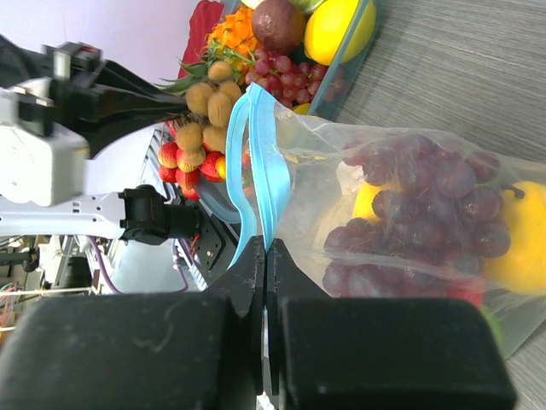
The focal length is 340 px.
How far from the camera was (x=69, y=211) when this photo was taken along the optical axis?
465mm

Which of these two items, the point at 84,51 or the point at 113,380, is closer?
the point at 113,380

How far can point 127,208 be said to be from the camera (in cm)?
51.3

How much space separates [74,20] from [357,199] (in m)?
0.63

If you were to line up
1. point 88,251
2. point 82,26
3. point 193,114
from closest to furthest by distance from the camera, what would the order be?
point 193,114
point 82,26
point 88,251

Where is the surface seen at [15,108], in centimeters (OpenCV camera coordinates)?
(-13.4, -5.0, 17.1)

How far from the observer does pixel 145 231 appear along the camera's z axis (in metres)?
0.53

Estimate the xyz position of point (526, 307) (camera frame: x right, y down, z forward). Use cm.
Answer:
(19.8, 8.0, 25.9)

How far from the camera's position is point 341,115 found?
413 millimetres

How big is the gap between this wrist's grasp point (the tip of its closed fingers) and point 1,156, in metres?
0.15

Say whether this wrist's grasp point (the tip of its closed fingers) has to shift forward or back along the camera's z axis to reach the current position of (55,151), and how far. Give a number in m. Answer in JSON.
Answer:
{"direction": "forward", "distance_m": 0.024}

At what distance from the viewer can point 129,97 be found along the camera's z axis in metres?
0.26

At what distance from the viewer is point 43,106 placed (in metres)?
0.18

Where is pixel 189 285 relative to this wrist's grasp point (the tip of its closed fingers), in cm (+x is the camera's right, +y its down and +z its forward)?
(-15.9, 13.7, 49.0)

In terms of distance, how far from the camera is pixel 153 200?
0.54 meters

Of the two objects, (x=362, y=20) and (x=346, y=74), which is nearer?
(x=362, y=20)

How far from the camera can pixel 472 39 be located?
311 mm

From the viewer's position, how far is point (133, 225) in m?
0.51

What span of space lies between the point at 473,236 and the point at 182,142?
0.25 metres

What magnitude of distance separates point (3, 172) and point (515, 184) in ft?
1.13

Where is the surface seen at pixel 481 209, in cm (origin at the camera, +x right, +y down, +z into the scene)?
(15.5, 0.4, 24.7)

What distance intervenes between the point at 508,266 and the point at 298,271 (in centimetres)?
22.0

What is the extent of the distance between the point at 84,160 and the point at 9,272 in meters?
3.46

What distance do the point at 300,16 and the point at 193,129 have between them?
185mm

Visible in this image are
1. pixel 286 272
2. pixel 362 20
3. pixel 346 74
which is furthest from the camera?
pixel 346 74

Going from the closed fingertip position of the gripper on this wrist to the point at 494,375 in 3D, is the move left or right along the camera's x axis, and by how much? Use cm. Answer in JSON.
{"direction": "right", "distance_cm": 2.3}

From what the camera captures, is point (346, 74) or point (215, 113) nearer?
point (215, 113)
